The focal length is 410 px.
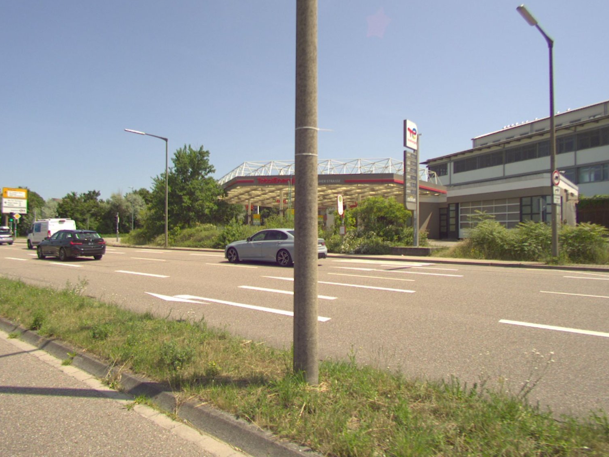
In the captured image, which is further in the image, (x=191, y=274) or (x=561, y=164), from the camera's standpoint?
(x=561, y=164)

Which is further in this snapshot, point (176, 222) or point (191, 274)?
point (176, 222)

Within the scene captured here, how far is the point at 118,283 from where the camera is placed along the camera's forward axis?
10.9 meters

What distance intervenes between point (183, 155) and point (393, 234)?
72.3 feet

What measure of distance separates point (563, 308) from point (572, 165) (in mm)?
53628

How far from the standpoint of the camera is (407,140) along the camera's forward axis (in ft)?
71.6

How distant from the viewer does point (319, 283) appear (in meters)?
10.8

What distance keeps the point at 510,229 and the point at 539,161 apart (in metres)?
43.8

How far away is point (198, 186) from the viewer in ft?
126

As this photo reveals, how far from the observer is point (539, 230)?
18.7 metres

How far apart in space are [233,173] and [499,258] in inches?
1149

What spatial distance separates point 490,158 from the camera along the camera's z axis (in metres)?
63.4

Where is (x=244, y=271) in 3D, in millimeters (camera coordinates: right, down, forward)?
(-2059, 1440, 13758)

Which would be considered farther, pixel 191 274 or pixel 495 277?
pixel 191 274

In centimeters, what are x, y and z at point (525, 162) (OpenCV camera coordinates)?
(3010, -879, 5811)

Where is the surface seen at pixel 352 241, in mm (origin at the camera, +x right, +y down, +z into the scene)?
(2743, 742, 23897)

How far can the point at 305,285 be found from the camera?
10486mm

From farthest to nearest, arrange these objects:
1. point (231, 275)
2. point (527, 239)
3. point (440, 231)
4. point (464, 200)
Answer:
point (440, 231) > point (464, 200) > point (527, 239) > point (231, 275)

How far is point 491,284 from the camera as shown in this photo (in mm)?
10509

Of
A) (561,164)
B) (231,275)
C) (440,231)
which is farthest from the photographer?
(561,164)

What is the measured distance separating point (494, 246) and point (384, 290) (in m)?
11.8

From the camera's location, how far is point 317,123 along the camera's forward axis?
338cm

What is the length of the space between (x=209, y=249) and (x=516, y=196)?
73.7 ft
